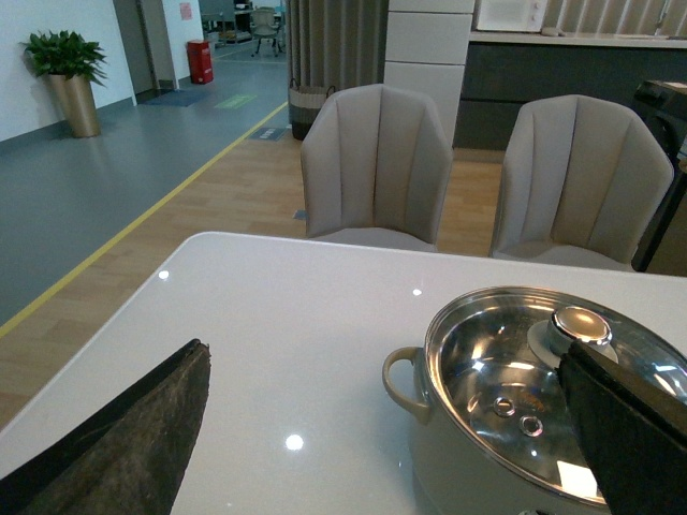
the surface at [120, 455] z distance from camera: 6.7 centimetres
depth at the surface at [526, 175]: 130.8 centimetres
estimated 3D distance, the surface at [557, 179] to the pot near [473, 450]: 125.4 centimetres
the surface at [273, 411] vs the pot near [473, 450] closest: the pot near [473, 450]
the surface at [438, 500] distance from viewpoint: 38.6 centimetres
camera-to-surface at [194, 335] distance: 62.2 centimetres
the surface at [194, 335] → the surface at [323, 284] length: 22.5 centimetres
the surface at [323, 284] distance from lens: 73.4 centimetres
